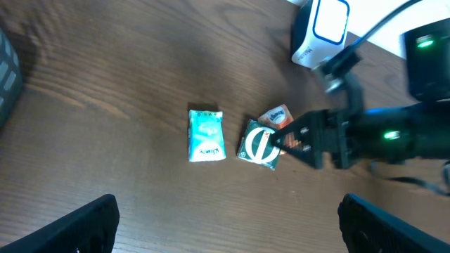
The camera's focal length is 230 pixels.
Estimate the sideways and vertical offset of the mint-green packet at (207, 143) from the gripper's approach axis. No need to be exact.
It's 3 centimetres to the left and 10 centimetres down.
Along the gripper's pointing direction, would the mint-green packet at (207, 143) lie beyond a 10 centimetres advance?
yes
